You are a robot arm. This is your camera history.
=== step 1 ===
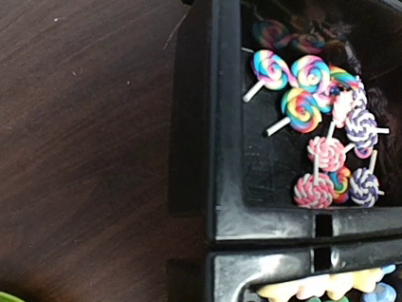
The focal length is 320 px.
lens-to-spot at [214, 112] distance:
79 mm
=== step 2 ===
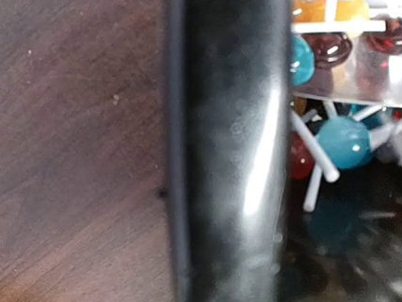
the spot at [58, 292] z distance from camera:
159 mm
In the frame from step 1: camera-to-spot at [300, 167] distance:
182 mm
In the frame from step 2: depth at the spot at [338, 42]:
80 mm
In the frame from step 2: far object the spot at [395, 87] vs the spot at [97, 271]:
the spot at [97, 271]
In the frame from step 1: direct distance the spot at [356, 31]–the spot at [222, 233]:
146 mm
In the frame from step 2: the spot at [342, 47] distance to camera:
80 mm
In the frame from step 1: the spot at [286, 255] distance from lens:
79 mm
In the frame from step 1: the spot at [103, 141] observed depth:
223 mm
